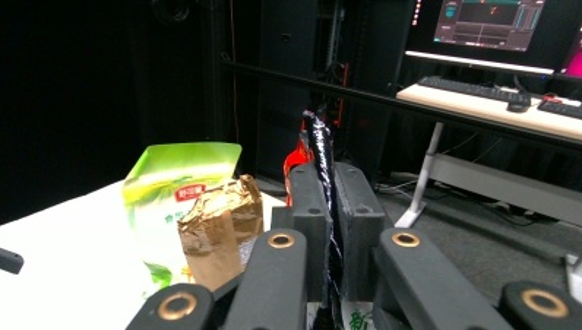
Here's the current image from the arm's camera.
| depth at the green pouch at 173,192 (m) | 0.37 |
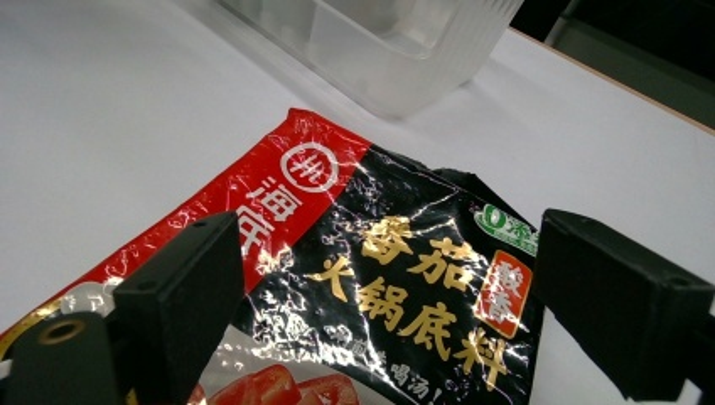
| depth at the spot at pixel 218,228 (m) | 0.08 |
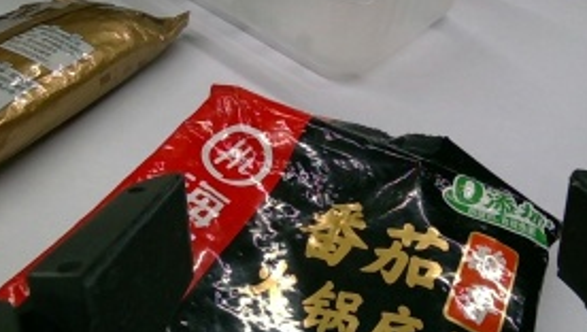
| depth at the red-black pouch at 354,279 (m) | 0.14 |
